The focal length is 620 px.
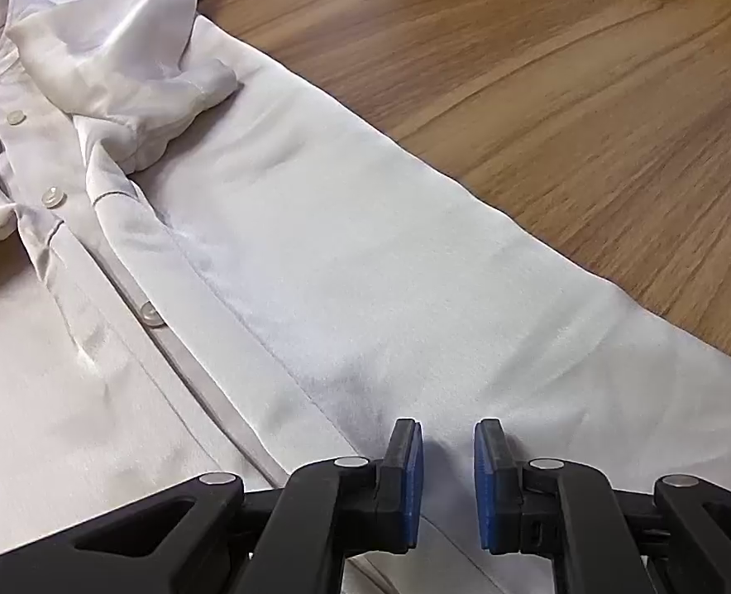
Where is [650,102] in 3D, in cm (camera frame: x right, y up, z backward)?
(12.6, 8.8, -24.8)

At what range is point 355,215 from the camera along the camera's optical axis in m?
0.21

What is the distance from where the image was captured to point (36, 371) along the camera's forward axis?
7.43 inches

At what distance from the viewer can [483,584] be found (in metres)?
0.13

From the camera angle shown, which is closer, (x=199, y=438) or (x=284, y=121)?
(x=199, y=438)

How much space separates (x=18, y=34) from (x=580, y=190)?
34.6 cm

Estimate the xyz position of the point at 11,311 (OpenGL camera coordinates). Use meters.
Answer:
(-0.133, -0.006, -0.205)

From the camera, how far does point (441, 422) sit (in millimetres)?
167

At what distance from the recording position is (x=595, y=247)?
7.93 inches

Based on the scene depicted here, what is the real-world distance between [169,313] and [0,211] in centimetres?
9.1

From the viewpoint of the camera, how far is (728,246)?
196 mm

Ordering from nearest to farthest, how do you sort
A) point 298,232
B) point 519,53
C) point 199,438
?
1. point 199,438
2. point 298,232
3. point 519,53

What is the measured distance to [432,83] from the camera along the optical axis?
0.871ft

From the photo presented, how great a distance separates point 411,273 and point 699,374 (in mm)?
96

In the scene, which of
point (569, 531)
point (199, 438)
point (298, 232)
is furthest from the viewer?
point (298, 232)

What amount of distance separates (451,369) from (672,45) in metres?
0.23

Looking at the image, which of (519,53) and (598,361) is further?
(519,53)

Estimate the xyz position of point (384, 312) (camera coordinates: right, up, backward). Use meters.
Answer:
(0.006, -0.005, -0.191)

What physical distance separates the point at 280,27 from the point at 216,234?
0.15m

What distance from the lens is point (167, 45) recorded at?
28.3 cm

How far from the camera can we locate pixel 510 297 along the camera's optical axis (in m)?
0.19

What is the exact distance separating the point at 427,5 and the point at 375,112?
0.331 ft

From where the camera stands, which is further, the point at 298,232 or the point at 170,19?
the point at 170,19
